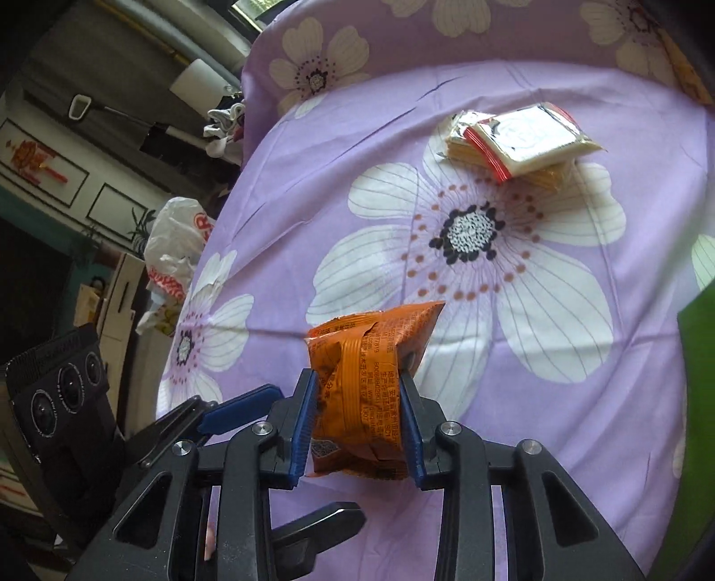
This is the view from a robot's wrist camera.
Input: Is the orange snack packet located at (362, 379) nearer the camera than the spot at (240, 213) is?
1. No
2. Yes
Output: 2. Yes
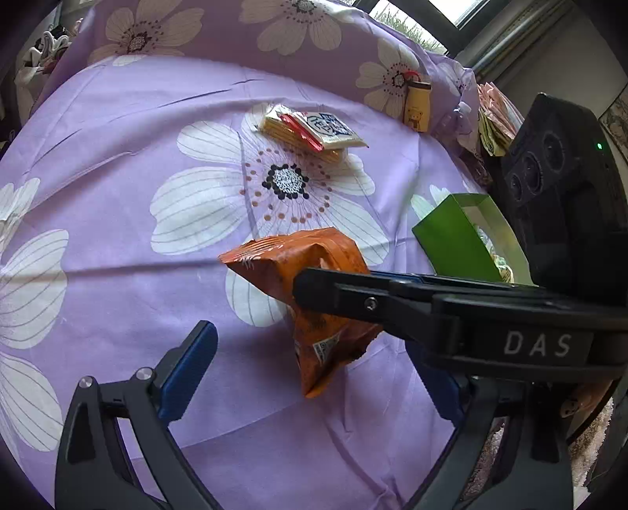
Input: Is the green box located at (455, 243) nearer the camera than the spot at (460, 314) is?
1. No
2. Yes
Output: 1. No
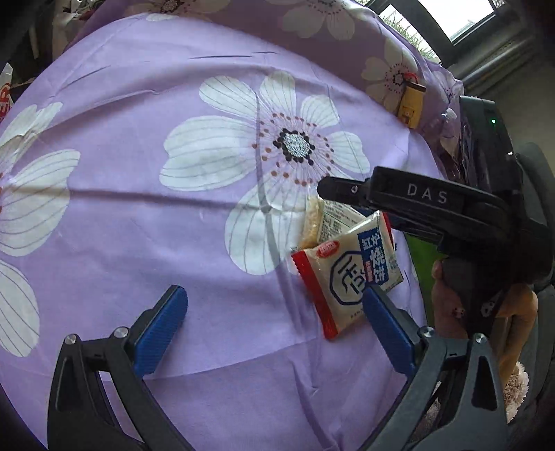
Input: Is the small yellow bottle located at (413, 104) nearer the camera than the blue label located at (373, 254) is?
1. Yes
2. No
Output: 2. No
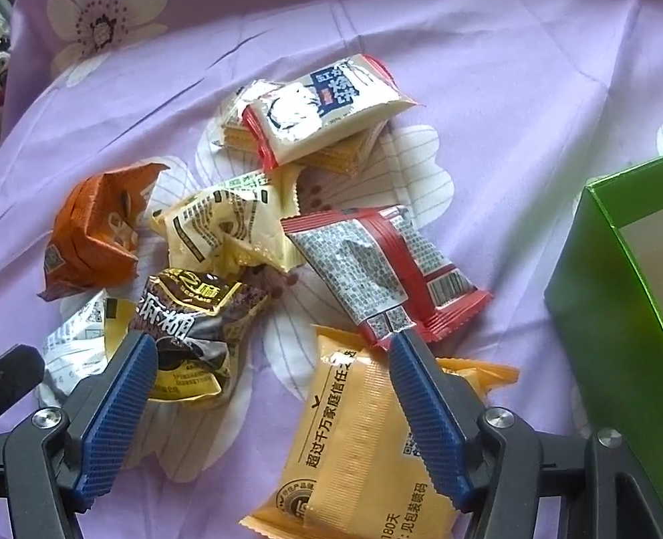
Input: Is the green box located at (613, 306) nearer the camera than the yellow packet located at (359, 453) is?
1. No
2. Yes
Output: 2. Yes
